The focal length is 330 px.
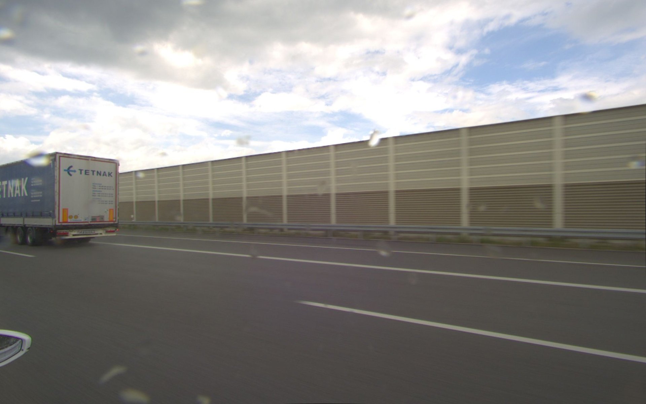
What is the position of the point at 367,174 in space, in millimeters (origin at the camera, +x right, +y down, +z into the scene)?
(2747, -1979, 20324)

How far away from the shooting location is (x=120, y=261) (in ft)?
33.2

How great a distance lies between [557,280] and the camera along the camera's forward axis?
715 centimetres

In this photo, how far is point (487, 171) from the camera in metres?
16.8

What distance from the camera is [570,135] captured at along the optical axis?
1496cm

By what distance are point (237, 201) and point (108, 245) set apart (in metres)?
11.8

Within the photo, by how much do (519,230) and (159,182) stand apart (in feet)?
100

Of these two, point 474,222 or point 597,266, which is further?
point 474,222

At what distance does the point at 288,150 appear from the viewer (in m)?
23.3

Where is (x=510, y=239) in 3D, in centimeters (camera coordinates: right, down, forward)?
(915, 148, 1619)

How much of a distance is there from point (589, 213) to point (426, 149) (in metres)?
7.87

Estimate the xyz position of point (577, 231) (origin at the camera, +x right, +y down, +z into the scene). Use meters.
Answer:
(10.29, 0.90, 13.38)

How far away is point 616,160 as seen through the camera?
14167 millimetres

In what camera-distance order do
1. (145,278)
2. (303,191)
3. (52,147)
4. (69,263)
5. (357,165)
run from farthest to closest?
(303,191)
(357,165)
(52,147)
(69,263)
(145,278)

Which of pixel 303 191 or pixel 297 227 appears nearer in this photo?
pixel 297 227

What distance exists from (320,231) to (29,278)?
1599 cm

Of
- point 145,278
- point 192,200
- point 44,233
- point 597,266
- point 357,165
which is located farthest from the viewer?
point 192,200

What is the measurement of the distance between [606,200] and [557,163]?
2.37 metres

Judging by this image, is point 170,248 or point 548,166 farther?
point 548,166

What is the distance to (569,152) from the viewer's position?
1501 cm

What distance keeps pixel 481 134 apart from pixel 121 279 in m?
16.6

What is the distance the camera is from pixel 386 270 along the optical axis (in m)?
8.46

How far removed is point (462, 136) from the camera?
1737cm
